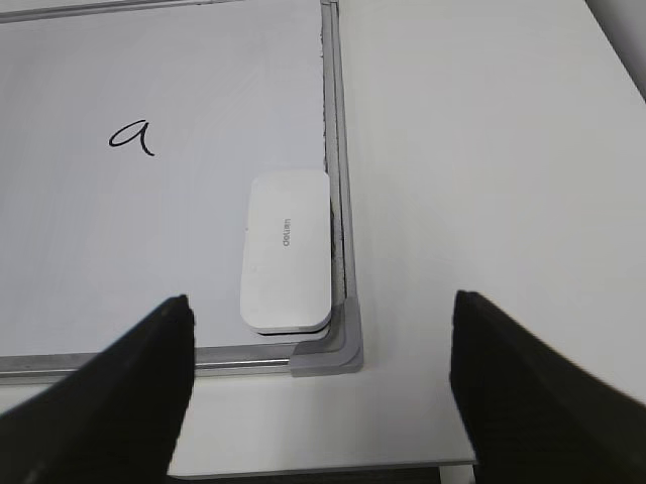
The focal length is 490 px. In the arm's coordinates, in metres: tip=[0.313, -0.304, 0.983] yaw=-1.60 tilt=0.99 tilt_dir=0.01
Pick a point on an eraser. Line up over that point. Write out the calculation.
Eraser: pixel (288, 249)
Spot straight below the gripper: (337, 452)
Error right in the image ≈ -0.031 m
Error up in the image ≈ 0.129 m
Image right, in the arm's axes = (cos(yaw), sin(yaw)) = (cos(-1.60), sin(-1.60)) = (-0.029, -1.000)
Image up, in the arm's axes = (-sin(yaw), cos(yaw)) = (1.000, -0.029)
Move = error right × image right + error up × image up = -0.031 × (-0.029, -1.000) + 0.129 × (1.000, -0.029) = (0.130, 0.027) m
Goal = tip + move = (0.313, -0.304) + (0.130, 0.027) = (0.443, -0.277) m
Distance to move = √(0.130² + 0.027²) = 0.133 m
Lined up already (within 0.02 m)? 0.133 ≥ 0.02, so no
